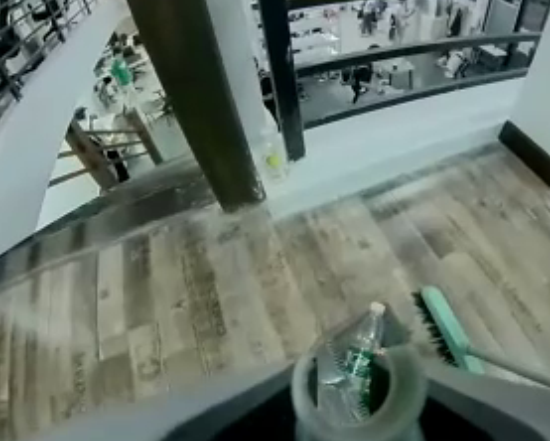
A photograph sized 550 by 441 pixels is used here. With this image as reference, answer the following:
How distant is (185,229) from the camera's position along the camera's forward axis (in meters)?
1.016

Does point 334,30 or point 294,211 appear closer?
point 294,211

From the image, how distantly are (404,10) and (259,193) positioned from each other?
807.3 cm

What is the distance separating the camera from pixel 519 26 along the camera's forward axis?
4249 mm

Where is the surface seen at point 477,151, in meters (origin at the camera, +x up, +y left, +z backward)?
(0.276, -0.791, -0.996)

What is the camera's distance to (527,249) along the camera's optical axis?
72.4 cm

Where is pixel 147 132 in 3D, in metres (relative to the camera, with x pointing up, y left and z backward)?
(1.461, 2.162, -4.900)

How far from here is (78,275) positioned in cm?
98.9

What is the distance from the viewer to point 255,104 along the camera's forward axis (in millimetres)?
883

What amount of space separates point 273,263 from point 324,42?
6489 millimetres

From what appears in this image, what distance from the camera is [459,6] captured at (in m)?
5.347

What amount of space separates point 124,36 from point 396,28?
19.377 feet

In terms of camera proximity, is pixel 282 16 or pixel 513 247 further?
pixel 513 247

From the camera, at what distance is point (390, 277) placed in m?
0.782

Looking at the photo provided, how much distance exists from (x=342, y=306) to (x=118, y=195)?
2731mm

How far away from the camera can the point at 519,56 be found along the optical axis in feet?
14.037

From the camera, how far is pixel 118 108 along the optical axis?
492.4cm

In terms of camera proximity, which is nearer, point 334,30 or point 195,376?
point 195,376

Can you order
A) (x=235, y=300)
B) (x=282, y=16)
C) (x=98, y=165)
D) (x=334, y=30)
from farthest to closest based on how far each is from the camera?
(x=334, y=30) → (x=98, y=165) → (x=235, y=300) → (x=282, y=16)

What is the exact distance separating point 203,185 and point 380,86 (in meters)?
4.741

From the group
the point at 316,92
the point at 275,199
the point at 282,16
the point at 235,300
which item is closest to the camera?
the point at 282,16

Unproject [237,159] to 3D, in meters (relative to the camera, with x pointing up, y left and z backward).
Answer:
(0.173, 0.110, -0.862)

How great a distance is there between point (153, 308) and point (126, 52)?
6710mm
